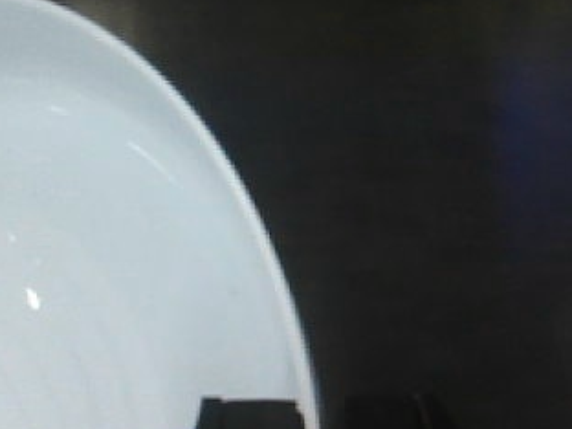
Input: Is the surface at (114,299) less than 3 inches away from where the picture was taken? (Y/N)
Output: N
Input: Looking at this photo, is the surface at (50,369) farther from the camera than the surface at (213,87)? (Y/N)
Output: N
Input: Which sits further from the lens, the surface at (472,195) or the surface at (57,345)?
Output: The surface at (472,195)
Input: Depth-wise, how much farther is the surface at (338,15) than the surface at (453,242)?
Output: 1.8 inches
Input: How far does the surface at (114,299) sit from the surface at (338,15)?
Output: 8.4 inches
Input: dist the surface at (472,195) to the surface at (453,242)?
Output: 0.8 inches
